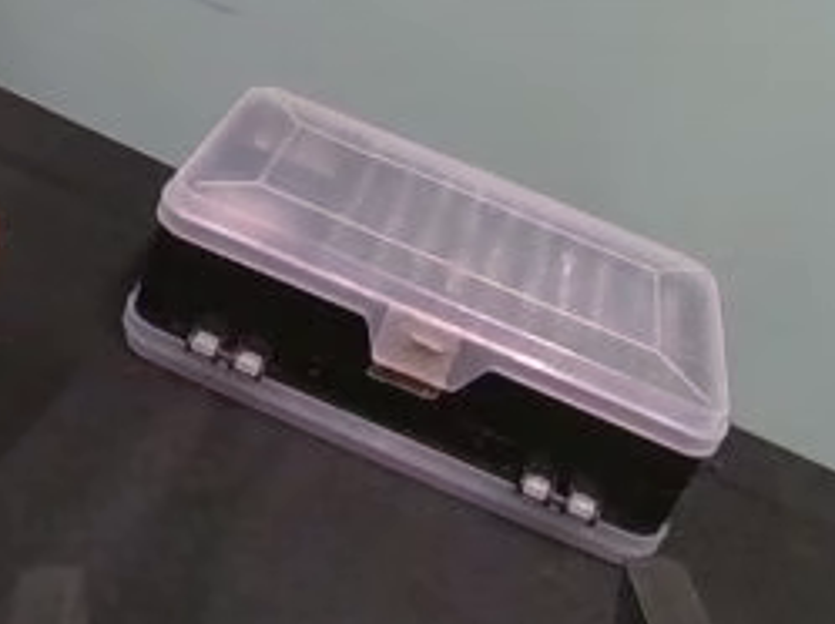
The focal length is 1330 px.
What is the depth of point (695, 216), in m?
0.666
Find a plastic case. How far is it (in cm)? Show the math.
Position in the image: (461, 327)
Edges: (162, 205), (723, 439)
Apparent size = √((723 - 162)² + (439 - 205)²) = 608 px
True size ≈ 14.9 cm
Distance = focal length × true size / apparent size = 1330 × 14.9 / 608 = 32.6 cm
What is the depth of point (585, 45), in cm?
65.6
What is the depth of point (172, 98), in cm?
74.7
